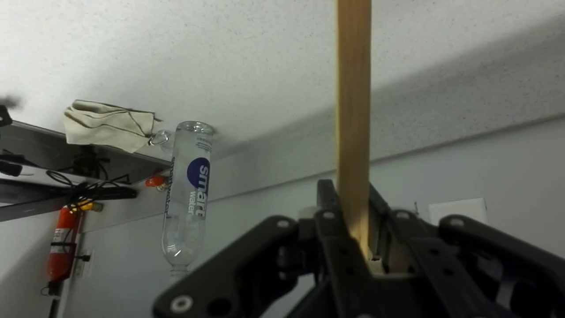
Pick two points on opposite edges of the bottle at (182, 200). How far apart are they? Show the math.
Actual size ≈ 6.9 cm
Edges: (166, 199), (206, 203)
Apparent size = sqrt((206 - 166)^2 + (203 - 199)^2) = 40 px
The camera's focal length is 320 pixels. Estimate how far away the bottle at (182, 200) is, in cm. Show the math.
Distance = focal length * actual size / apparent size = 320 * 6.9 / 40 = 55.2 cm
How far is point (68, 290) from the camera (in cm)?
135.0
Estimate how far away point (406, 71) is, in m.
0.465
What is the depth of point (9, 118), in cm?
57.7
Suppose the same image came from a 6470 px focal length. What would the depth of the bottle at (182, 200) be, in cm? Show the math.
Distance = focal length * actual size / apparent size = 6470 * 6.9 / 40 = 1116.1 cm
